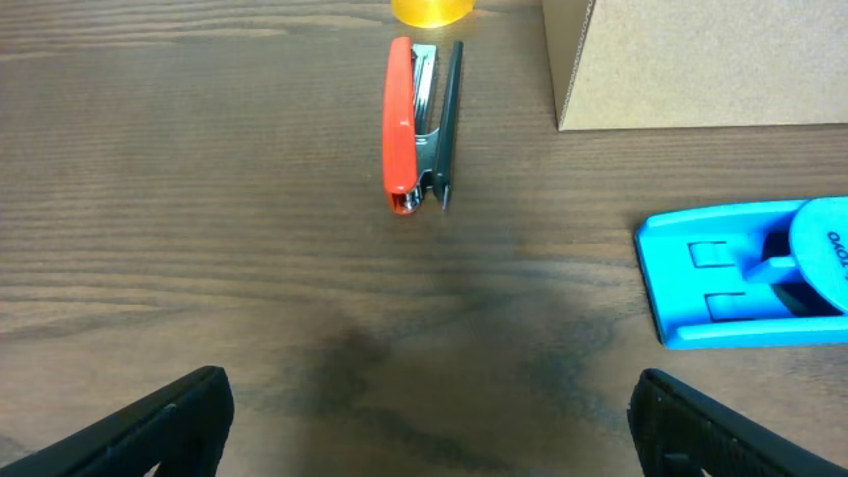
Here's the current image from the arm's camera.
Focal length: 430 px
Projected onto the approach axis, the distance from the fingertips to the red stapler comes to 12.6 cm.
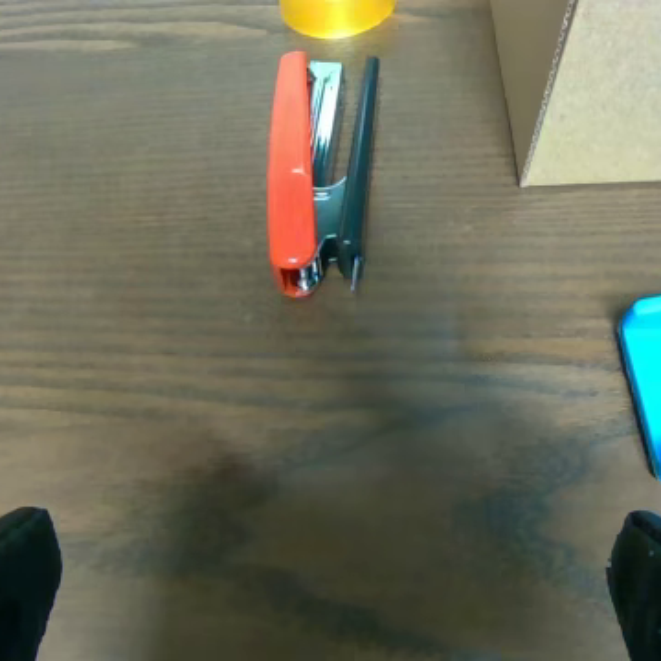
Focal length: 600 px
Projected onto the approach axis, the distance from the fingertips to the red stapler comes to 12.8 cm.
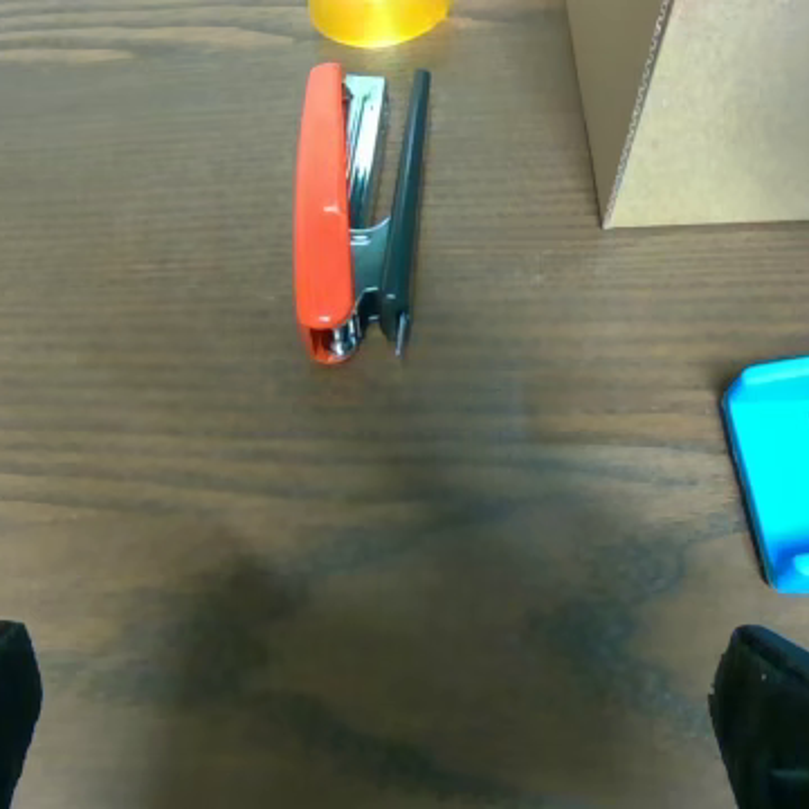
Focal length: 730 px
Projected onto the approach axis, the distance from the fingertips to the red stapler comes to 12.6 cm.
